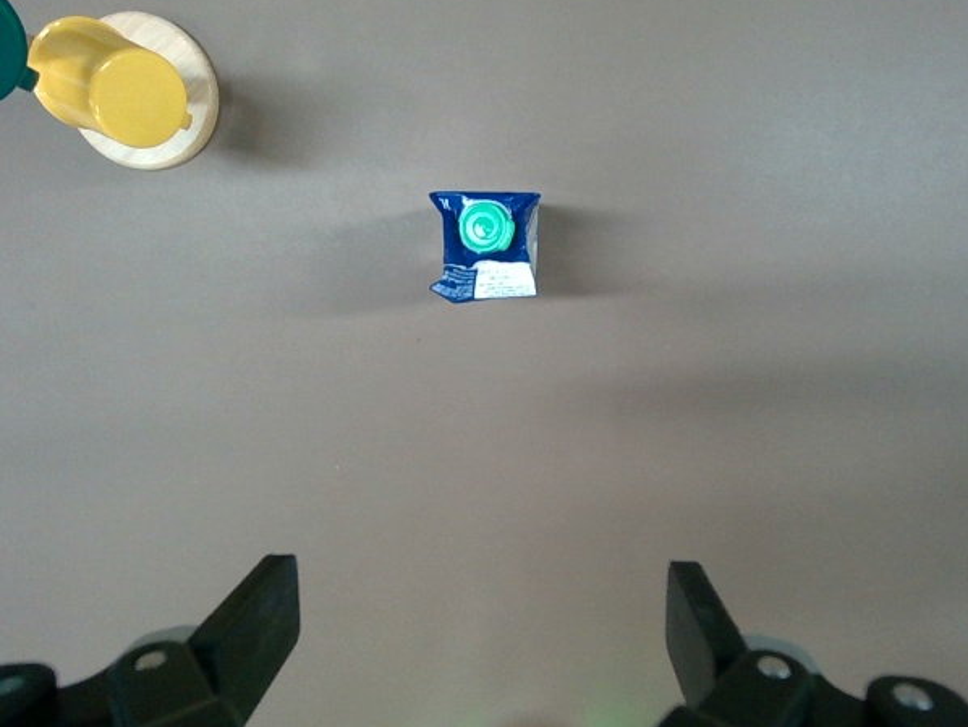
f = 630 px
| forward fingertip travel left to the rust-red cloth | No rust-red cloth in view |
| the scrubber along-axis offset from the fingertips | Not found |
